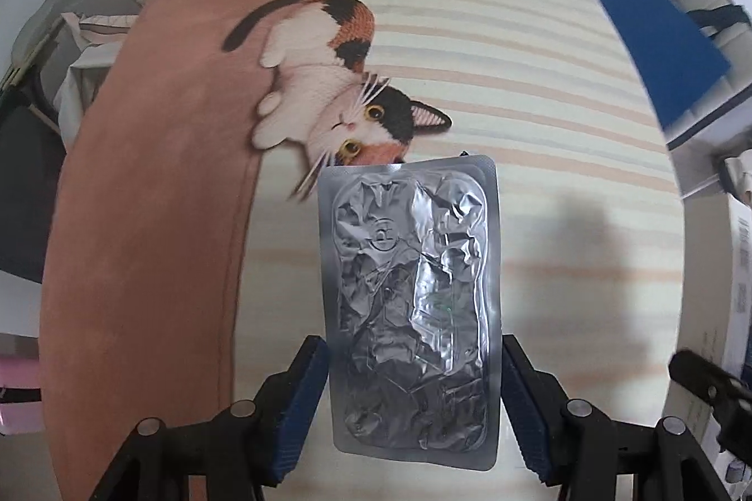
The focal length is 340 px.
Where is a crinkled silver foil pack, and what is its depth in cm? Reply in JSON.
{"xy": [414, 303], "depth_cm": 9.9}
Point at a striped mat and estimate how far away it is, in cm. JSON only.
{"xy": [546, 141], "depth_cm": 30.6}
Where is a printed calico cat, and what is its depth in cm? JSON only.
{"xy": [340, 96], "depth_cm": 30.0}
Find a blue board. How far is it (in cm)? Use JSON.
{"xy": [652, 41], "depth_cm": 54.3}
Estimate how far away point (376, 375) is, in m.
0.099
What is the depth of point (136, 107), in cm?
28.5
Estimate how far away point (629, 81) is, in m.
0.347
